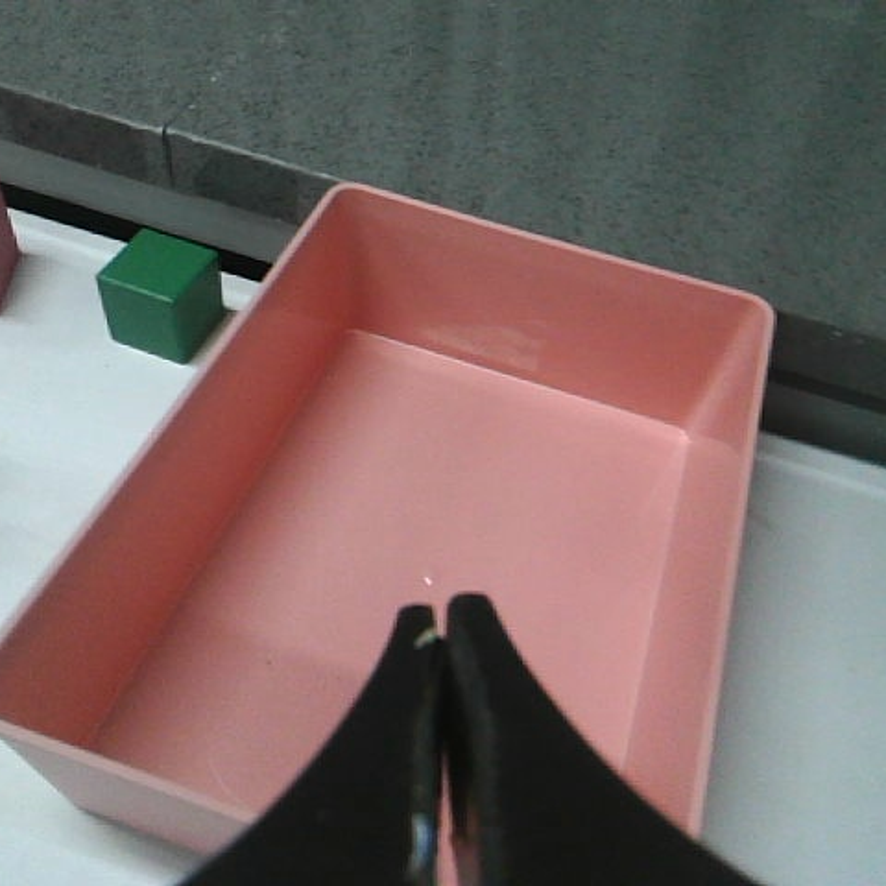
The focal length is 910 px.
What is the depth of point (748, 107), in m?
0.600
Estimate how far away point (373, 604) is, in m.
0.438
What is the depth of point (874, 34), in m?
0.690
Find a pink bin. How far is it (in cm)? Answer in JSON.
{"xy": [453, 405], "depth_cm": 52.5}
